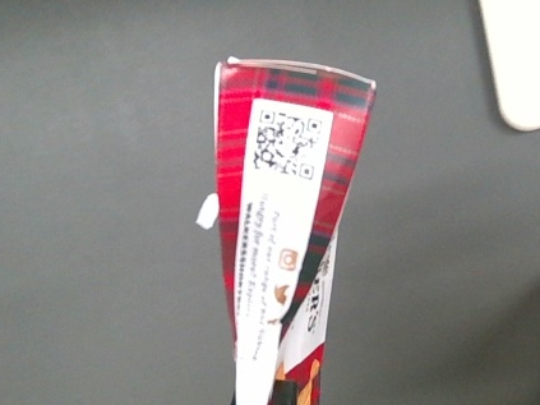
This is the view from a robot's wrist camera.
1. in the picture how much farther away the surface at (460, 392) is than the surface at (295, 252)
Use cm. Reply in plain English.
Close to 46.8 centimeters.
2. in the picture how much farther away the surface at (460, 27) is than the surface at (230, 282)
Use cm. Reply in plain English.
Close to 42.9 centimeters.
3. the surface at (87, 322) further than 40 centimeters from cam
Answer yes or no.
yes
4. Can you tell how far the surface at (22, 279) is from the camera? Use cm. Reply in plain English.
It's 56.7 centimeters away.
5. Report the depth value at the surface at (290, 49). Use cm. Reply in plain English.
About 54.7 centimeters.
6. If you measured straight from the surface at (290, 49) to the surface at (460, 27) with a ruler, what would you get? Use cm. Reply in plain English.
It's about 18.8 centimeters.
